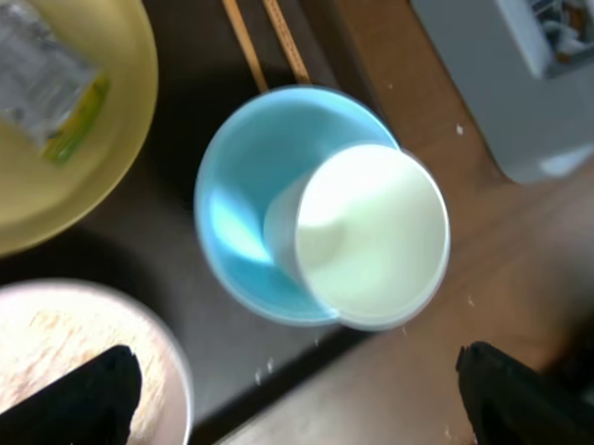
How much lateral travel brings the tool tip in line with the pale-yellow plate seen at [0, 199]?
Roughly 0.145 m left for the pale-yellow plate.

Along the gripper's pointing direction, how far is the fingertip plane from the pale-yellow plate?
It's 0.109 m.

